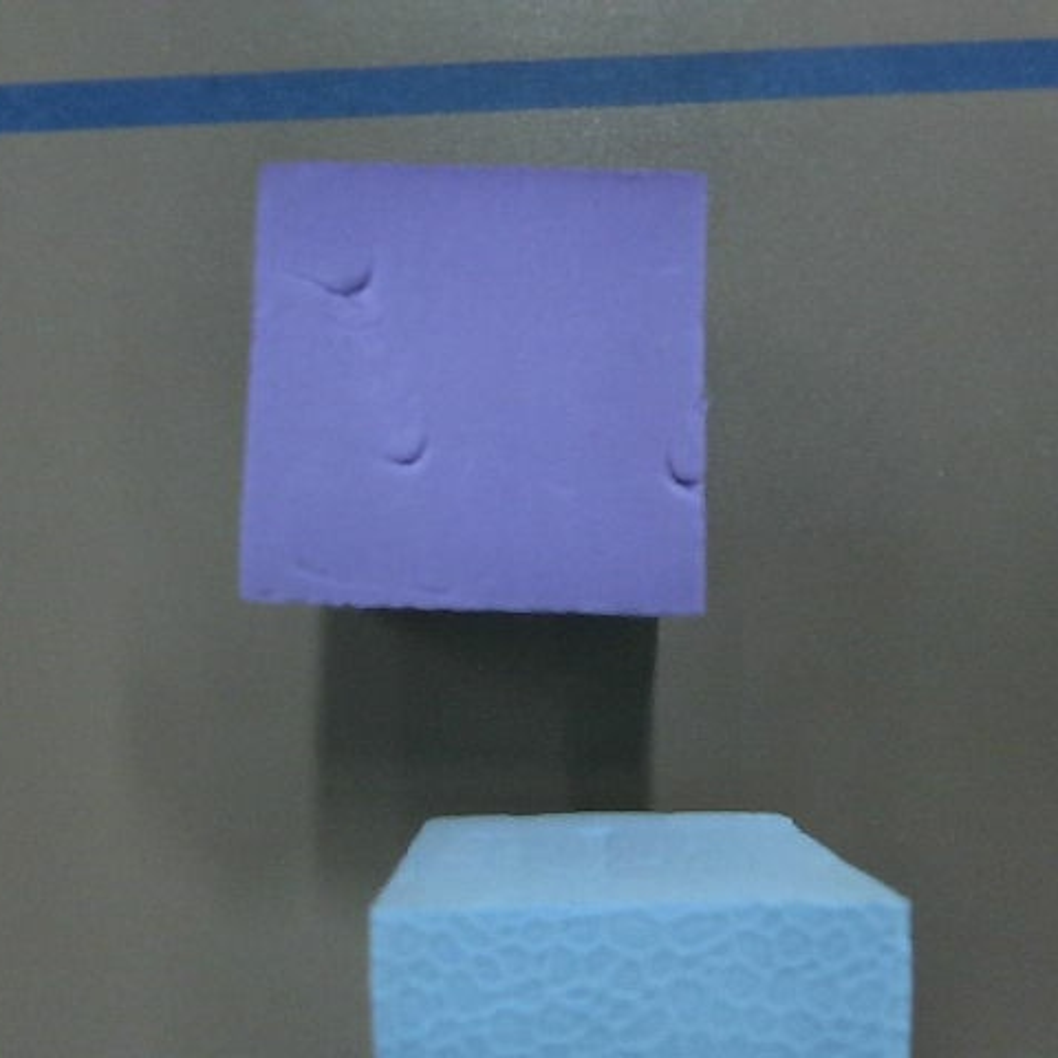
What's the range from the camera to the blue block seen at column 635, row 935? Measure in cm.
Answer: 10.8 cm
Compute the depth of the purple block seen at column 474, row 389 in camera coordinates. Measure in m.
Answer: 0.136 m
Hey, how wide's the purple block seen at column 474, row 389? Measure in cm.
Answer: 6.1 cm
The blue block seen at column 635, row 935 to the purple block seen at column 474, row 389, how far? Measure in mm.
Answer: 70 mm
